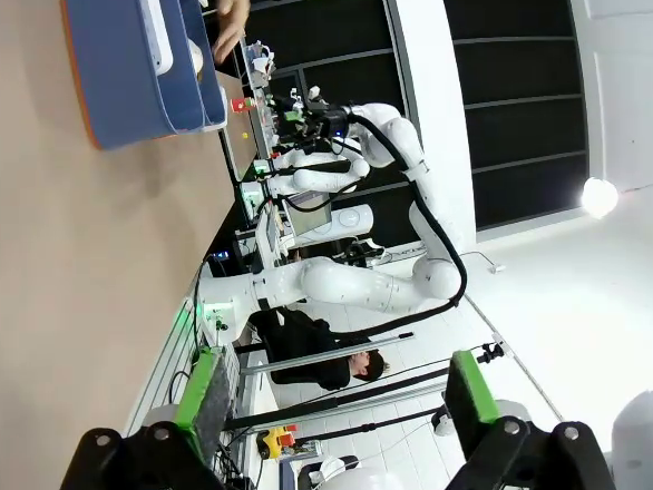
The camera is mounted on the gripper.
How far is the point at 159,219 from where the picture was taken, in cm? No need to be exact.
55 cm
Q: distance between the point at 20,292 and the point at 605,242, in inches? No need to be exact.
162 in
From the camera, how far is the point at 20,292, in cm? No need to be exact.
23 cm
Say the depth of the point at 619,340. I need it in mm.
2225 mm
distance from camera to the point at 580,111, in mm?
3520 mm
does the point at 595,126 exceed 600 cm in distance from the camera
no
